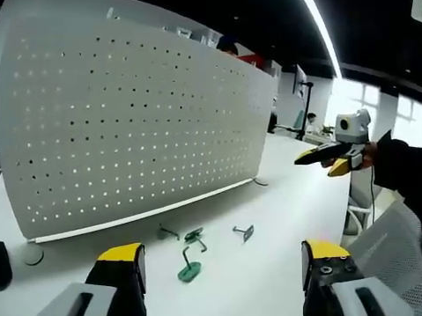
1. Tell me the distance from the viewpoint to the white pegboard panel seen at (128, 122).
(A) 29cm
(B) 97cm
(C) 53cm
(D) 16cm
A
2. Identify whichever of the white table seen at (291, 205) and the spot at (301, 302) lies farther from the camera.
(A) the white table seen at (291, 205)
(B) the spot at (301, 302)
A
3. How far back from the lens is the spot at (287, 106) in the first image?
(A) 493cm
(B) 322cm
A
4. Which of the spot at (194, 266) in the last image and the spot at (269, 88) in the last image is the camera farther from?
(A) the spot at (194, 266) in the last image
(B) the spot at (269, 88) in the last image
B
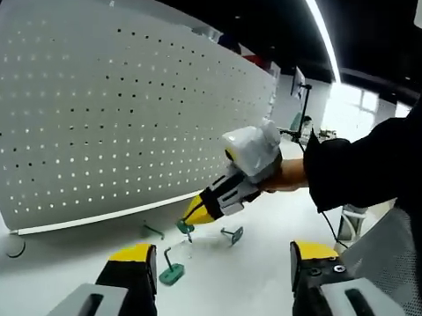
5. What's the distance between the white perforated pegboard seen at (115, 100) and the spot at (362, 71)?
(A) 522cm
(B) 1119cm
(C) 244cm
A
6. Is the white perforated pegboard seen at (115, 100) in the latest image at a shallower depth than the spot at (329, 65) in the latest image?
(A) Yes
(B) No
A
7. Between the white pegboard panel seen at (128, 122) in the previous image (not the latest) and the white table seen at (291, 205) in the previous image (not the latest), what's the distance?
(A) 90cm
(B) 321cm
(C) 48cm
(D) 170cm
C
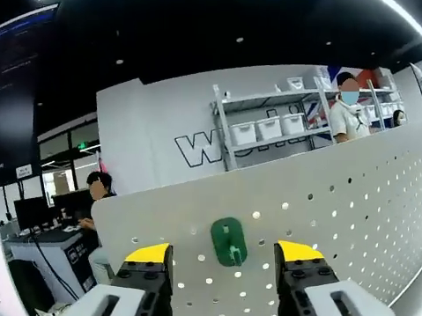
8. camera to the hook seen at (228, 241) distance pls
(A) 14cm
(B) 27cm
A
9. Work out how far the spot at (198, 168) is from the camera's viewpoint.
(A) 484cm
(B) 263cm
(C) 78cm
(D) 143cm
B
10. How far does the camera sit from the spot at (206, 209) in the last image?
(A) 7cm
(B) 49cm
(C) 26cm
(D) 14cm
D
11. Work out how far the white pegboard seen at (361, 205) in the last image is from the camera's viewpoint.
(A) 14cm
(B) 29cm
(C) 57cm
A
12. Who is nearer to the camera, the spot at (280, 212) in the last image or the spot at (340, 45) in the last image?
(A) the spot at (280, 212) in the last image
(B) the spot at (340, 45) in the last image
A
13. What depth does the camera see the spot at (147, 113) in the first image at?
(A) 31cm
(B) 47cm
A
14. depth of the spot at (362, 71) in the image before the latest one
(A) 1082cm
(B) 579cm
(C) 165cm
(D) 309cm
D
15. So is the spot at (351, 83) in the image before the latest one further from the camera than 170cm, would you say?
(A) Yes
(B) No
A
